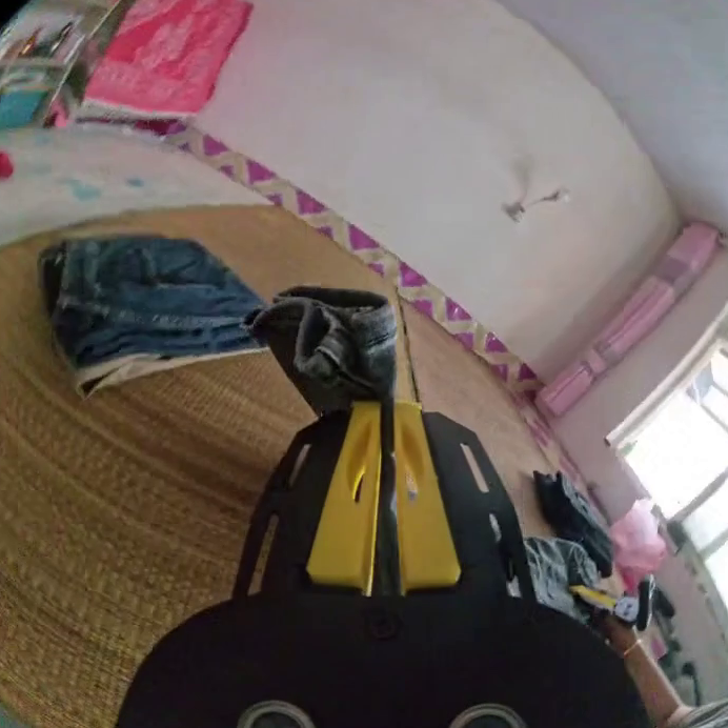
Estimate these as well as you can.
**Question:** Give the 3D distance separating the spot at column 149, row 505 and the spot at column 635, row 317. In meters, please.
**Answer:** 4.18 m.

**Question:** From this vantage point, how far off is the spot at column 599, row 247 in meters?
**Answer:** 2.68 m.

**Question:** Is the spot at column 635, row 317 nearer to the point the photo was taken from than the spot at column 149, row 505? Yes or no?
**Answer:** No.

